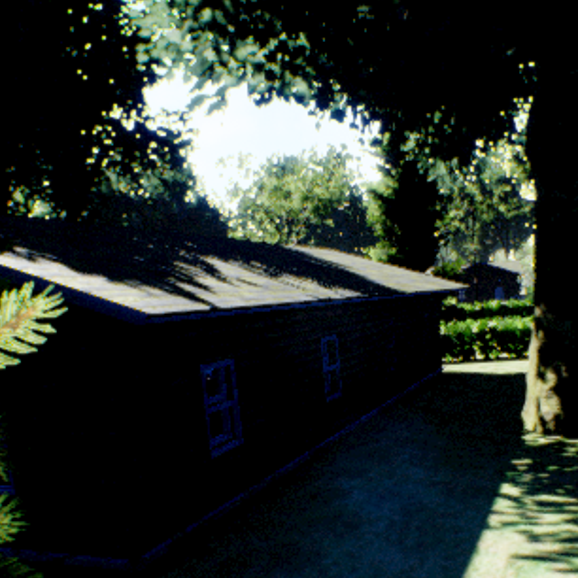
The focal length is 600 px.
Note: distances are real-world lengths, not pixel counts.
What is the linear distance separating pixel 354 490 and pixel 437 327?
1599 cm

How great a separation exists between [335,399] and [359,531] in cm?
640

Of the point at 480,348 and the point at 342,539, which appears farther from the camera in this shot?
the point at 480,348

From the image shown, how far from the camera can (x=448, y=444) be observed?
43.9 ft

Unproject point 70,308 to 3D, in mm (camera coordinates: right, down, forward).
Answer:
(-2893, 318, 8552)

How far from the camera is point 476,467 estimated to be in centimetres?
1138

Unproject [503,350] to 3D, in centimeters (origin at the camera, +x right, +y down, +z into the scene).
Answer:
(1047, 296, 2844)

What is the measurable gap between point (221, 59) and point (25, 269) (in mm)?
5358

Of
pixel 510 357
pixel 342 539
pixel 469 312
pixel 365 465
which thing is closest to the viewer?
pixel 342 539

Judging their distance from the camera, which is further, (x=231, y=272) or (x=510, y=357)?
(x=510, y=357)

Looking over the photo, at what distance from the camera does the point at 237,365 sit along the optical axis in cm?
1120

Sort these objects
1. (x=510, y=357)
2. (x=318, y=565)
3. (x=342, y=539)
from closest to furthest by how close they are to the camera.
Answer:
(x=318, y=565)
(x=342, y=539)
(x=510, y=357)

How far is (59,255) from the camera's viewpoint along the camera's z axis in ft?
32.4

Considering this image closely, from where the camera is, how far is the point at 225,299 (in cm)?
925

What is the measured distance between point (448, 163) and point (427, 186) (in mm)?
22162

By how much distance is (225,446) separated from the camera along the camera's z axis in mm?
10633

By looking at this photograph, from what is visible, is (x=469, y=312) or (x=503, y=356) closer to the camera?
(x=503, y=356)

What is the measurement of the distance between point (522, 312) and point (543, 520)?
46.9 meters

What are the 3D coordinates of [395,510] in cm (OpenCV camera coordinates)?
(178, 368, 949)

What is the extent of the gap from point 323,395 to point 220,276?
4.57m

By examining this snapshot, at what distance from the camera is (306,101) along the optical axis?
10.8 metres

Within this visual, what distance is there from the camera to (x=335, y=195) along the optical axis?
266 feet

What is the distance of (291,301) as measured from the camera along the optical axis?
10519mm
